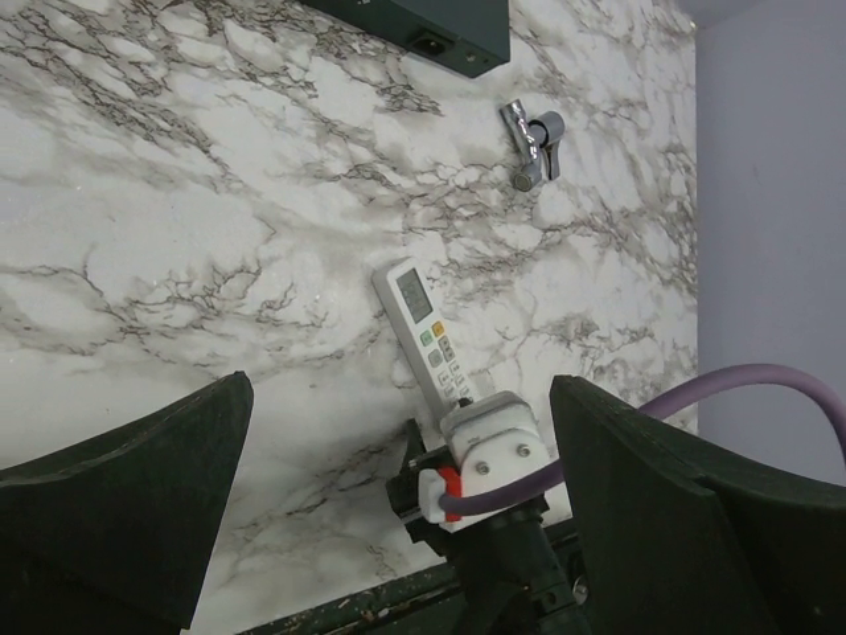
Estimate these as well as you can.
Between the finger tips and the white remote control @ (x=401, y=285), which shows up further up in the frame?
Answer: The white remote control @ (x=401, y=285) is further up in the frame.
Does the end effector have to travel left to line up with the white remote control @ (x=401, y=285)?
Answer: Yes
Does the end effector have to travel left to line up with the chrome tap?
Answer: No
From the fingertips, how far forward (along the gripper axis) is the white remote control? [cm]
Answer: Close to 18.5 cm.
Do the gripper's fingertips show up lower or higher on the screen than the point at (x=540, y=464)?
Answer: The gripper's fingertips are higher in the photo.
